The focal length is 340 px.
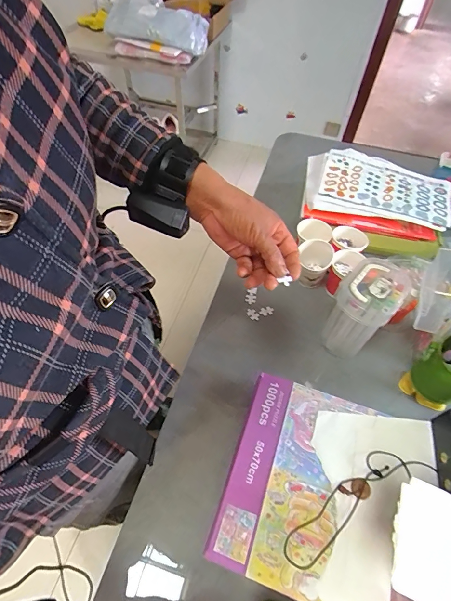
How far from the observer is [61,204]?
0.204 metres

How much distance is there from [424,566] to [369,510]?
15.9 cm

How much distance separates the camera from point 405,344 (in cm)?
62.2

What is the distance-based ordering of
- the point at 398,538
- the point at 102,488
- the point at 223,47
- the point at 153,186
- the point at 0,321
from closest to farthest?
the point at 0,321 < the point at 398,538 < the point at 153,186 < the point at 102,488 < the point at 223,47

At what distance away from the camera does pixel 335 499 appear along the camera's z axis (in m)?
0.448

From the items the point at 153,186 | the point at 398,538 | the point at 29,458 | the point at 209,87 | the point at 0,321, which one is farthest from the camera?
the point at 209,87

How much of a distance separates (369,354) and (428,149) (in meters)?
2.038

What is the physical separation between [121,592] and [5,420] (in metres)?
0.382

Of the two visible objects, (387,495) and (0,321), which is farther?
(387,495)

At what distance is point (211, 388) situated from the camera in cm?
58.0

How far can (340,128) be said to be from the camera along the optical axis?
1751mm

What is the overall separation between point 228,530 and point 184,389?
0.214 meters

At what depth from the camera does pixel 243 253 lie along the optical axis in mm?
414

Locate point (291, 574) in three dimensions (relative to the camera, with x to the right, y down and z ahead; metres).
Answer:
(0.079, 0.325, 0.401)

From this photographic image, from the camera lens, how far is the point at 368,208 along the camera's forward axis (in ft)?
2.305

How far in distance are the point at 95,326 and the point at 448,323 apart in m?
0.529

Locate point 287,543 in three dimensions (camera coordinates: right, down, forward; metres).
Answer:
(0.077, 0.302, 0.419)

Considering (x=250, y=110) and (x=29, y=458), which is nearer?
(x=29, y=458)

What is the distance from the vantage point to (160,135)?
365 millimetres

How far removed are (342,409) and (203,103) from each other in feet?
5.928

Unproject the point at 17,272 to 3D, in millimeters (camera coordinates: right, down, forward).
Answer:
(-110, -15, 179)

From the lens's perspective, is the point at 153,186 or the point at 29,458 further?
the point at 153,186

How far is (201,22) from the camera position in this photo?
1.269 m
